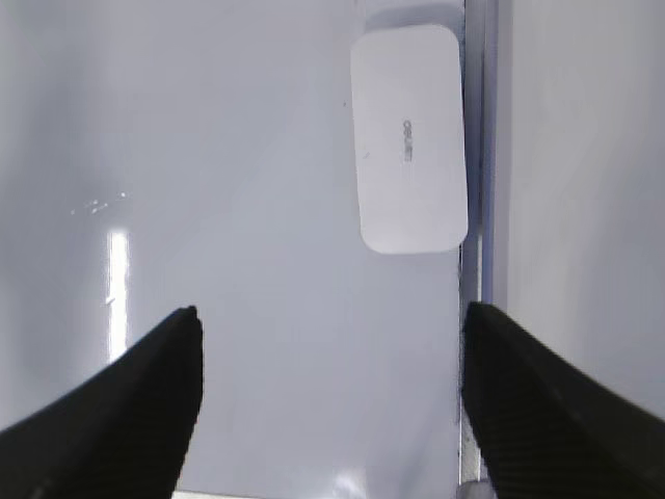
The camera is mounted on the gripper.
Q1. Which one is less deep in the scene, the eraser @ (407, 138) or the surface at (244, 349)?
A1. The eraser @ (407, 138), I think.

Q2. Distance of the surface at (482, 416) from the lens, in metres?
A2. 0.108 m, roughly.

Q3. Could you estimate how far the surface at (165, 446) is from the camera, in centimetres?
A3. About 9.7 cm.

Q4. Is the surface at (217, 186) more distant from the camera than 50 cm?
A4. No

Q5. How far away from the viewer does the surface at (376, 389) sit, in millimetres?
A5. 328 mm from the camera.

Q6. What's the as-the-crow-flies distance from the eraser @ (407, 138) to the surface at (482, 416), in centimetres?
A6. Just about 20.4 cm.

